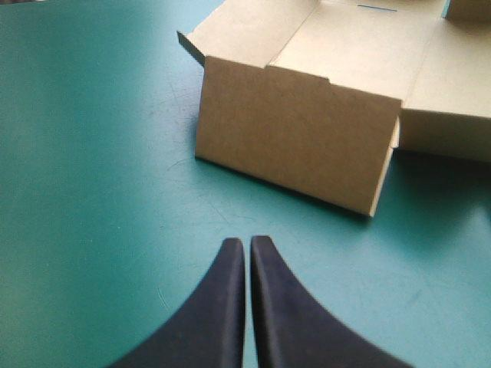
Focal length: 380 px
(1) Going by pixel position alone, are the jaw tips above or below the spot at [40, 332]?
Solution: above
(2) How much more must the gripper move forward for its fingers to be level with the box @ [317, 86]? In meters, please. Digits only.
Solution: 0.22
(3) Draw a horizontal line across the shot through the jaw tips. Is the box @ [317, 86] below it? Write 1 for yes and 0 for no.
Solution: 0
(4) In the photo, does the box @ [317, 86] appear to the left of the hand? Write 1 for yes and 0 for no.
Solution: 0
